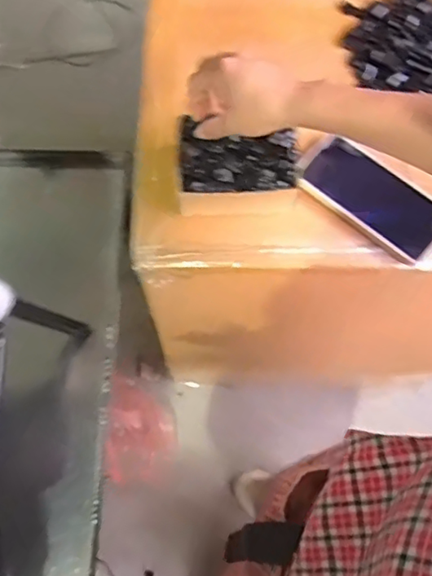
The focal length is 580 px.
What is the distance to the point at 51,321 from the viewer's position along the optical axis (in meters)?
0.648

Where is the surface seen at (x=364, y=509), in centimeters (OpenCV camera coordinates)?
(8.4, 12.6, 33.8)

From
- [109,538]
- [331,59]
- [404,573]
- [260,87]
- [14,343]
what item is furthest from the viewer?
[109,538]

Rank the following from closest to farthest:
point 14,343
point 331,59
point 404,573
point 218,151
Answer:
point 404,573 → point 218,151 → point 331,59 → point 14,343

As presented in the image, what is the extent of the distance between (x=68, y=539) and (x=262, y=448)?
0.816 metres

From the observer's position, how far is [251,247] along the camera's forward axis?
612mm

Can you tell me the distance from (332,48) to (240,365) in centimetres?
56.3

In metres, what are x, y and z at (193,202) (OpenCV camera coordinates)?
(-0.024, -0.091, 0.617)

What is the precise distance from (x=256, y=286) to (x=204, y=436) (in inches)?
31.87

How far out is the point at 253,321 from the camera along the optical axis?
2.578 ft

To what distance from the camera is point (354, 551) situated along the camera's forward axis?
0.339 meters

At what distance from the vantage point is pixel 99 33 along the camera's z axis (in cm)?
172.7

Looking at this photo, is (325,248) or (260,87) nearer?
(260,87)

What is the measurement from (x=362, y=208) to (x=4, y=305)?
1.242ft

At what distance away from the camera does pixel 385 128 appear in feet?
1.537

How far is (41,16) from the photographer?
1.748m

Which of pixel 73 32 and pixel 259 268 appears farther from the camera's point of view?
pixel 73 32

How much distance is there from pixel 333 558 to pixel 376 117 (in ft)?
1.065

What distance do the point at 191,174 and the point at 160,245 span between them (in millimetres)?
80

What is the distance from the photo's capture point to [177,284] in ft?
2.125

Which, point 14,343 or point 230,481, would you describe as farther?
point 230,481

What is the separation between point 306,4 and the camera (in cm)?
71.2

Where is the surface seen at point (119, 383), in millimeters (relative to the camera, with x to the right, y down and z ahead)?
(-224, 221, 1344)
